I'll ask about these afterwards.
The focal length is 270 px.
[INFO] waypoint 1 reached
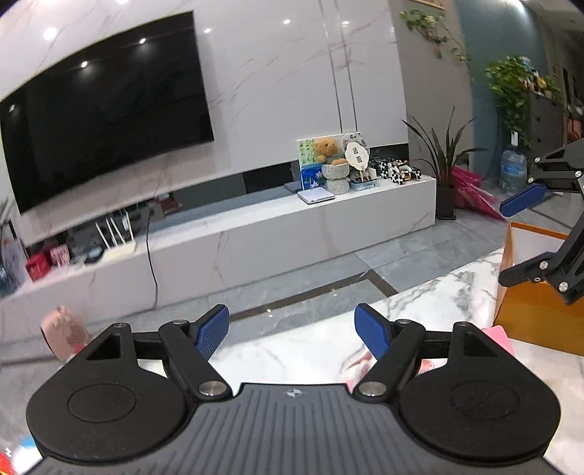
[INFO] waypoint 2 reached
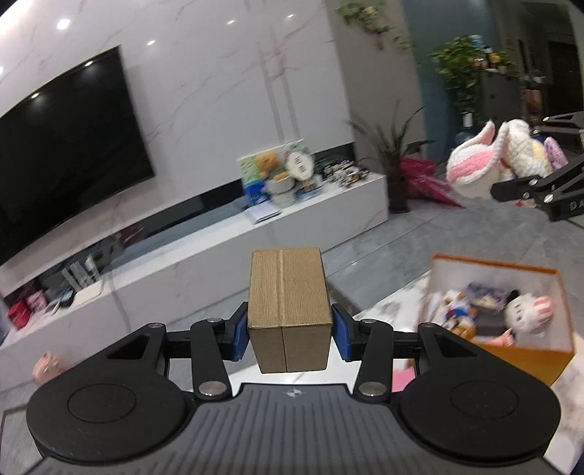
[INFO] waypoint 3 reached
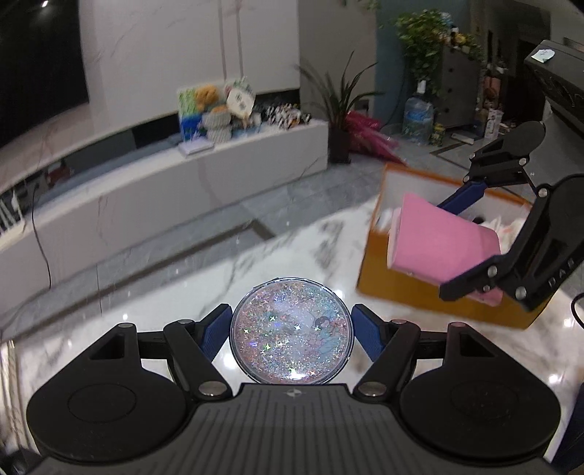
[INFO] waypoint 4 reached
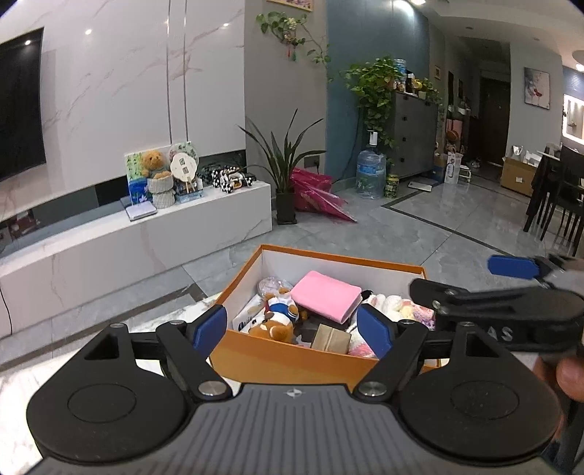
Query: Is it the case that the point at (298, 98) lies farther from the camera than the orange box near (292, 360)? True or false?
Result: true
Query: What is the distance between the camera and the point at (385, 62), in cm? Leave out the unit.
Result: 190.3
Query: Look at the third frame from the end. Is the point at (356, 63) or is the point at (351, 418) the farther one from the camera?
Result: point at (356, 63)
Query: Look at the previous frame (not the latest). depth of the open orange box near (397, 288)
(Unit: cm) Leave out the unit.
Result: 33.0
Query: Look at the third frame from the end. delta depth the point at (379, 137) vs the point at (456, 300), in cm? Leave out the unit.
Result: 101.8
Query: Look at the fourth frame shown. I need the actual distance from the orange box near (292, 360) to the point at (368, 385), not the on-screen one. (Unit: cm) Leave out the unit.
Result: 22.1
